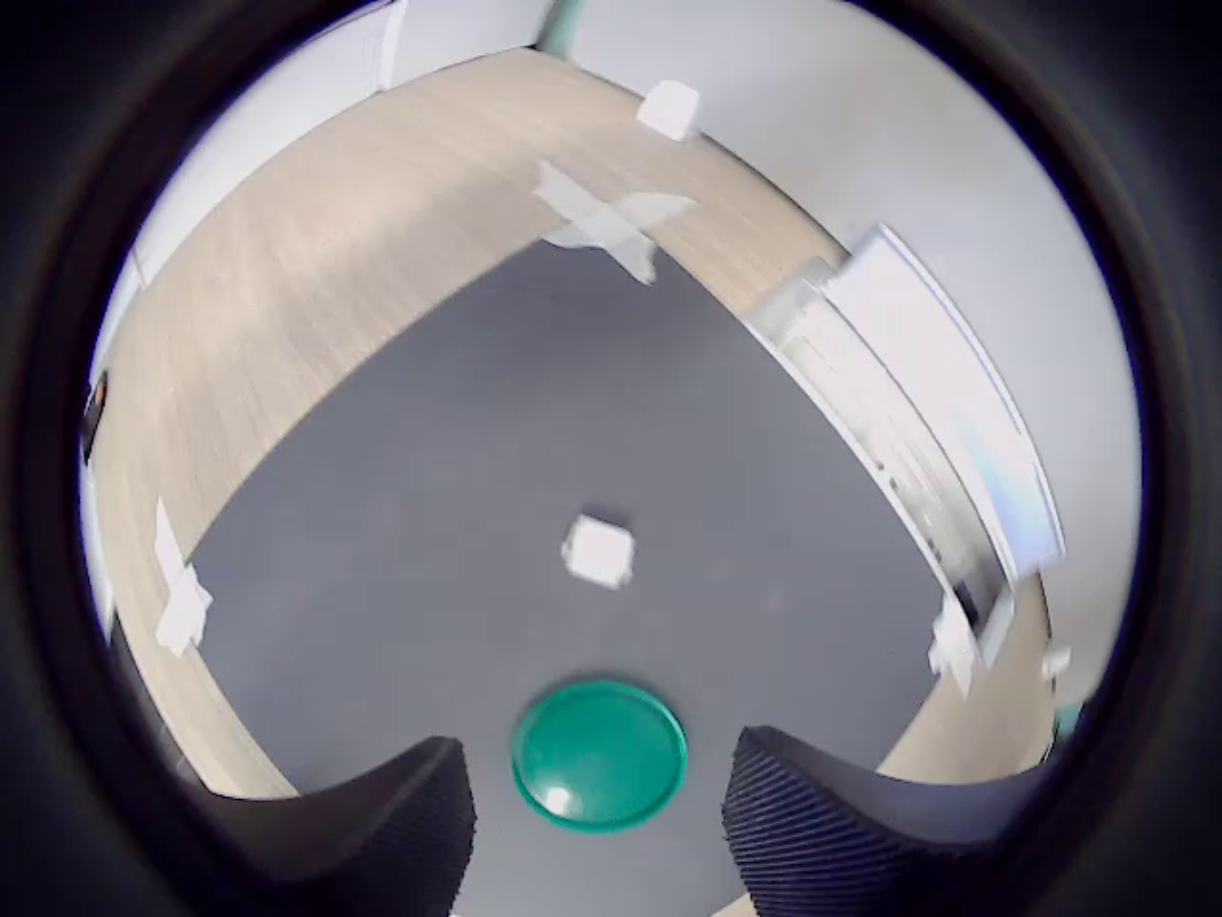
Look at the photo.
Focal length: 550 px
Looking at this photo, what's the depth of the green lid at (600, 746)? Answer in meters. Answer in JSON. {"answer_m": 0.228}
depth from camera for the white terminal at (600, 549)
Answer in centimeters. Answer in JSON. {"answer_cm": 24.6}
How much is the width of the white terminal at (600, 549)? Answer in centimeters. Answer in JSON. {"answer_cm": 3.1}
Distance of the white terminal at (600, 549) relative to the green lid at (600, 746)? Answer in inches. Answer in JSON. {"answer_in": 3.9}
